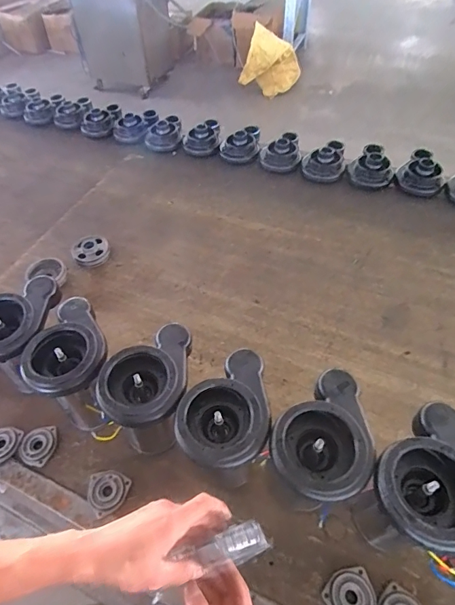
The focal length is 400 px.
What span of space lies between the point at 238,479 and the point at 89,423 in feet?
0.922

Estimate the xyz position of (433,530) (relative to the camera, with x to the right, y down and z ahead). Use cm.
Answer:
(21.9, 24.2, 44.0)

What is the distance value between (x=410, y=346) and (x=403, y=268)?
0.224 m

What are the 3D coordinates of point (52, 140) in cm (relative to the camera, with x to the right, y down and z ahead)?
(-61.3, -56.8, 137.6)

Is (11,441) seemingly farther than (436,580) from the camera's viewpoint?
Yes

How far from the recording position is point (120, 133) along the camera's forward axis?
1.336 meters

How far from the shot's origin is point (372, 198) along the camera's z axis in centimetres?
111.2

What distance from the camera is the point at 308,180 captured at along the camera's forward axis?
46.25 inches

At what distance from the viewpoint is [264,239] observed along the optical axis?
1.025 m

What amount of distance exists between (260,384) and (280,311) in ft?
1.095

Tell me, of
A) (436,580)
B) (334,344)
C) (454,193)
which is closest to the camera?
(436,580)

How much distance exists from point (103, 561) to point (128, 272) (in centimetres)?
66.9

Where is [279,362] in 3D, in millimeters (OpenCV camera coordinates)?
(101, 117, 791)

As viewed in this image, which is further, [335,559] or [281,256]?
[281,256]

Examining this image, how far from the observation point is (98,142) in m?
1.379

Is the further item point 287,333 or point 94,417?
point 287,333

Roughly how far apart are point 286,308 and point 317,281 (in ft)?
0.370

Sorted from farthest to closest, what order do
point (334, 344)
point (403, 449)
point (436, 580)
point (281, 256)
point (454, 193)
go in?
point (454, 193) → point (281, 256) → point (334, 344) → point (436, 580) → point (403, 449)

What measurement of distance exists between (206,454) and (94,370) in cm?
20.9

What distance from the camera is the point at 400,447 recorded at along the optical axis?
494mm

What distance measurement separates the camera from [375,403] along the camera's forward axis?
743mm

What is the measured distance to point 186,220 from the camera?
1.076 metres

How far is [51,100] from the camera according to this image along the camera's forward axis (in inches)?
56.31
